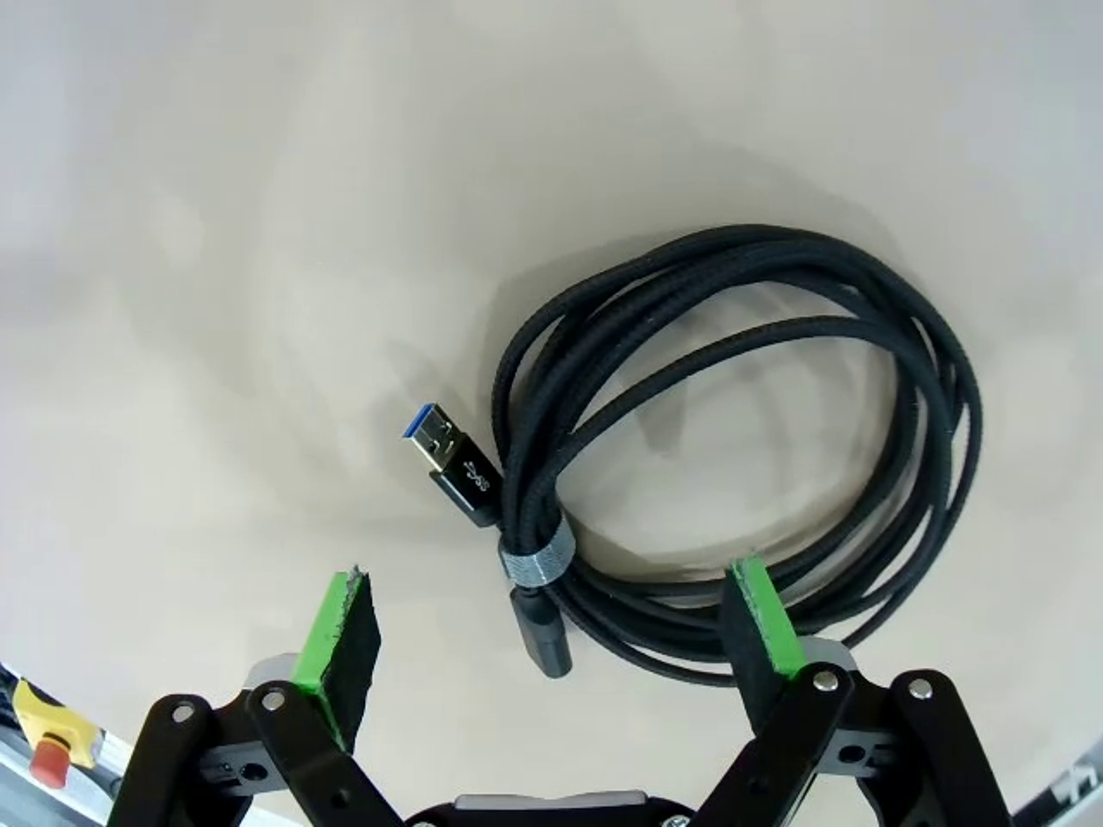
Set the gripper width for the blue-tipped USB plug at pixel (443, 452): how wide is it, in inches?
I'd put it at 0.5 in.
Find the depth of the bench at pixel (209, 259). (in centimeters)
The bench at pixel (209, 259) sits about 13.7 cm away.
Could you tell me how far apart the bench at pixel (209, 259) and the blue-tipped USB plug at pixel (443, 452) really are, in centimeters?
7.7 cm
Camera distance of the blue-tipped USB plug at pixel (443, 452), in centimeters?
14.6 cm from the camera.
